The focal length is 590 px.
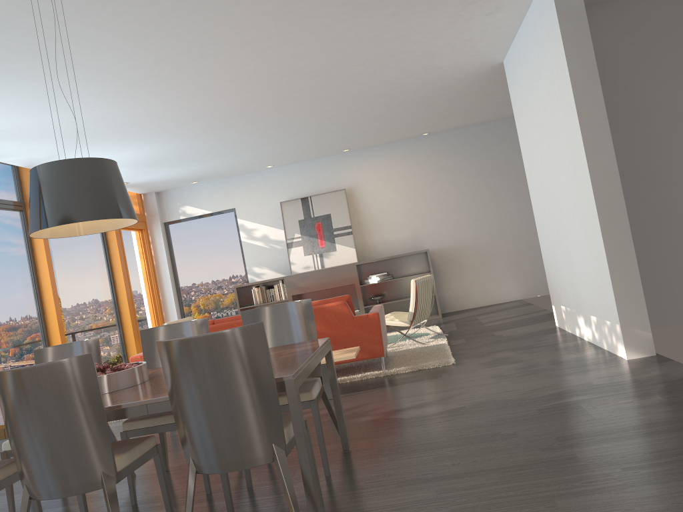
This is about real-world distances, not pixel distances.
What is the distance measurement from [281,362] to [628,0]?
4.99 m

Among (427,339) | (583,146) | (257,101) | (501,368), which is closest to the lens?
(583,146)

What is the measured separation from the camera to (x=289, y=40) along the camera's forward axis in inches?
202

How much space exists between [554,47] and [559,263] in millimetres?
2262

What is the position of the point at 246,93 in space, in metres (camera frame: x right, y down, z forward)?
(-1.02, -1.68, 6.33)

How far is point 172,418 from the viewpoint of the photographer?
341 cm

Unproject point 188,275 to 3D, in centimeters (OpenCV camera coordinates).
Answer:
(-286, 45, 1105)

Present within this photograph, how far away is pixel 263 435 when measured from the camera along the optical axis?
7.98ft

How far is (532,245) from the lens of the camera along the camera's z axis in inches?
404

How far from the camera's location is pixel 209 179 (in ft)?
35.2

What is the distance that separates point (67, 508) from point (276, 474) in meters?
1.31

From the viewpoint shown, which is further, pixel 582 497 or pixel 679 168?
pixel 679 168

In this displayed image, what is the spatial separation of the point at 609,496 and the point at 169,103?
5384 millimetres

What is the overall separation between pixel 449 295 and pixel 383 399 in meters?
5.79

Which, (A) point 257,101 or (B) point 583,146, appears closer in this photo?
(B) point 583,146

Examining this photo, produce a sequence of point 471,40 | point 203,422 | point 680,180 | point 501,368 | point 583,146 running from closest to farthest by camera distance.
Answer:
point 203,422 < point 583,146 < point 501,368 < point 680,180 < point 471,40

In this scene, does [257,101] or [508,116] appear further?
[508,116]

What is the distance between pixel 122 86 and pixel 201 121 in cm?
163

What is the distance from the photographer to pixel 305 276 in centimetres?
1003

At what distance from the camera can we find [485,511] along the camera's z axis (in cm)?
250

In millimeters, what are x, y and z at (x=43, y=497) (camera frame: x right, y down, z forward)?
(-1277, 1053, 2530)

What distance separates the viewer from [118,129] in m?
6.71

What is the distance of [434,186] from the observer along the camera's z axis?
10.5 meters
